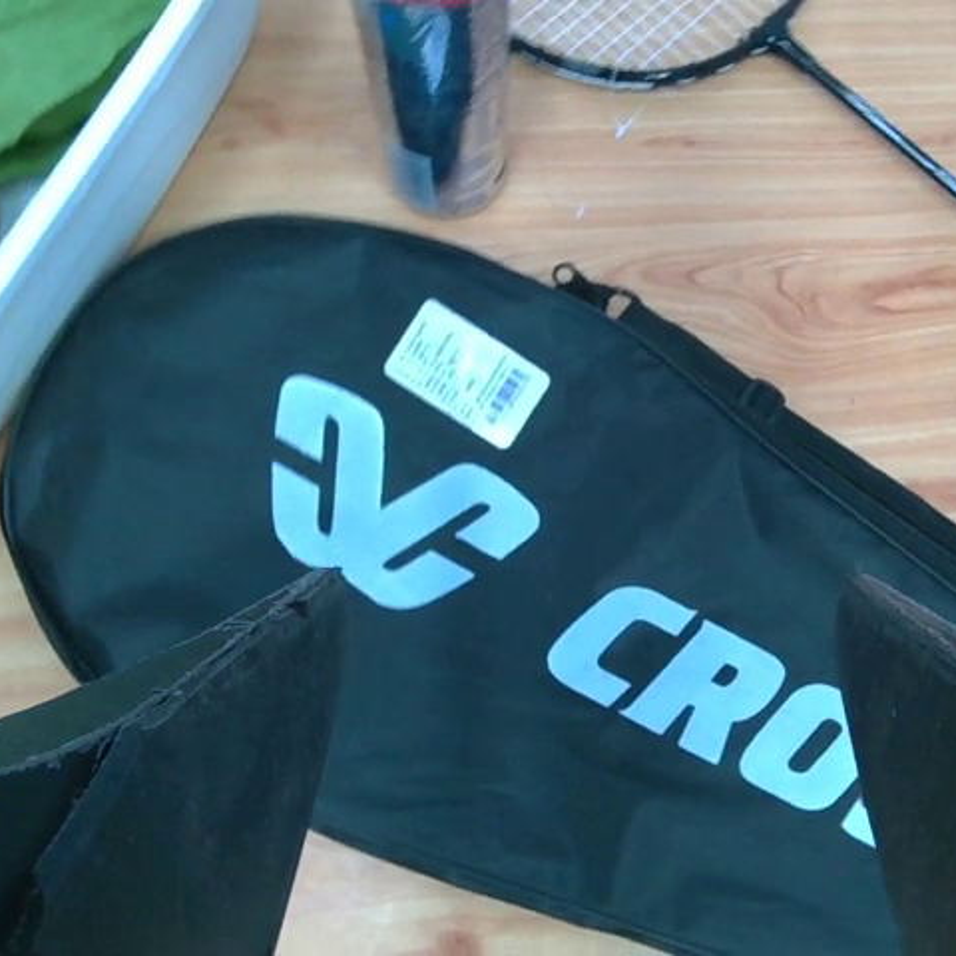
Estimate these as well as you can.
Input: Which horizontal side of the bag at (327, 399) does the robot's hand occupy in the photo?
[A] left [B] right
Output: [B]
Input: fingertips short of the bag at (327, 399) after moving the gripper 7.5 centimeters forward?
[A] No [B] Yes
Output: [B]
